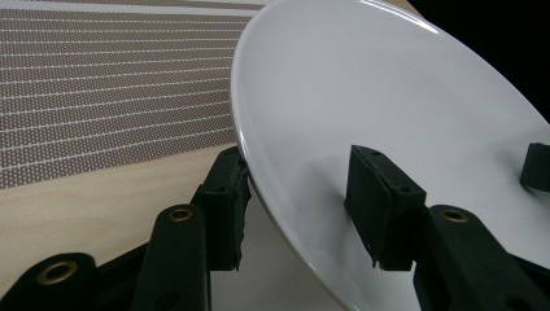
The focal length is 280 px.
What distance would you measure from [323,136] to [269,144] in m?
0.034

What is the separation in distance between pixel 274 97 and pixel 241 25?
0.199 metres

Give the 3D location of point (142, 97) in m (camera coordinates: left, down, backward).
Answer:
(0.098, -0.043, -0.207)

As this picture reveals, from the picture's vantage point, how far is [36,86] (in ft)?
0.609

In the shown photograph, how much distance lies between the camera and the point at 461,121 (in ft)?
0.608

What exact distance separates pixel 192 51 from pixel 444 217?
24.0 centimetres

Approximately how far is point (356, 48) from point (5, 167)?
215 millimetres

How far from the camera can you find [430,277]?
2.64 inches

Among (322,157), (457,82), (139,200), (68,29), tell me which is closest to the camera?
(322,157)

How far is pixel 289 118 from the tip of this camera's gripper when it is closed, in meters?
0.029

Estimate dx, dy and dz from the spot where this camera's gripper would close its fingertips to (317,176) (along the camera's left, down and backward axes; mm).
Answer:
(-8, 1, -2)

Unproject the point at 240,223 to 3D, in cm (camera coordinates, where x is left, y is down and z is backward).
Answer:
(1.0, 2.1, -8.5)

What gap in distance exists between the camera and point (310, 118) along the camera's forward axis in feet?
0.451

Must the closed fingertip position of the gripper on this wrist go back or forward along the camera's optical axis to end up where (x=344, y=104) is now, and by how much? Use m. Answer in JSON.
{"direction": "forward", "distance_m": 0.045}

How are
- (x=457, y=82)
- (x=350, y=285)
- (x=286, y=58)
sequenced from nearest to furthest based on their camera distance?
(x=350, y=285)
(x=286, y=58)
(x=457, y=82)

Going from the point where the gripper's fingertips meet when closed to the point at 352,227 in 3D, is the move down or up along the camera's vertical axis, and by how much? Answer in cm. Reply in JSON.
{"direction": "down", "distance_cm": 1.8}

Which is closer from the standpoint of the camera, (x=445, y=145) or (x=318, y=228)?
(x=318, y=228)

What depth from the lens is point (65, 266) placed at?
59mm

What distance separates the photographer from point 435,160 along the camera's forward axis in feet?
0.546

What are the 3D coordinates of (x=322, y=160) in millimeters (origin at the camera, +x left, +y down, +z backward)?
(-21, 2, -123)

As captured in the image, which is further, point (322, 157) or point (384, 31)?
point (384, 31)

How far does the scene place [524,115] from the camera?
18.8cm

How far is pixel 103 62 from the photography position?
213mm

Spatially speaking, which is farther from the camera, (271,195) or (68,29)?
(68,29)

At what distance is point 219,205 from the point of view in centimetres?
7.5

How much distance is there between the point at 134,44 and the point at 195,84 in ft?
0.202

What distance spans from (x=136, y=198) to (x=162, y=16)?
18.3cm
